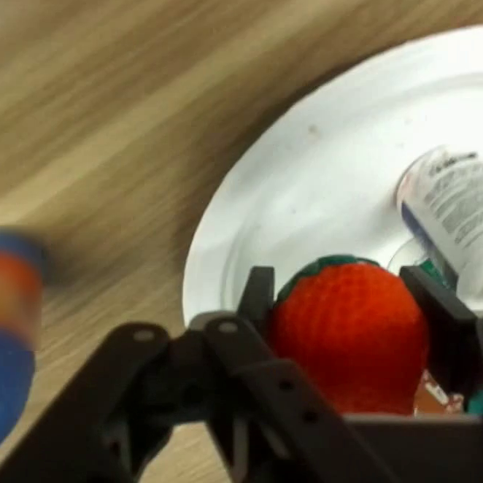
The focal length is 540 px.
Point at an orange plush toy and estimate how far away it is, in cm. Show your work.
Location: (349, 330)
Edges: (272, 314), (426, 356)
Size in pixels = √((426 - 272)² + (356 - 314)²) = 160 px
Physical size ≈ 4.4 cm
Distance from the camera = focal length × physical size / size in pixels = 540 × 4.4 / 160 = 14.8 cm
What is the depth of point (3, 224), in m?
0.200
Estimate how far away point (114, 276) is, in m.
0.226
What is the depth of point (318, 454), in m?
0.077
